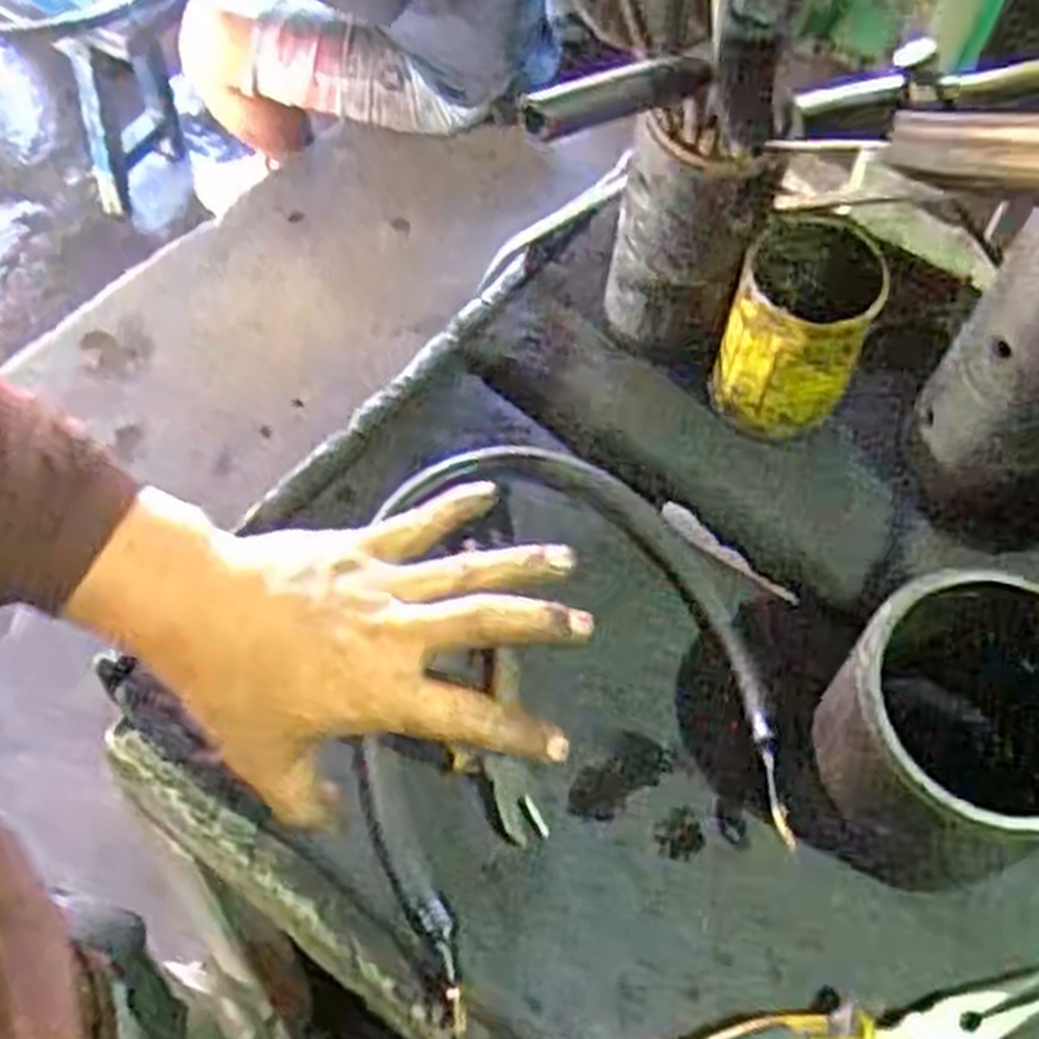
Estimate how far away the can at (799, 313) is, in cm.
65.3
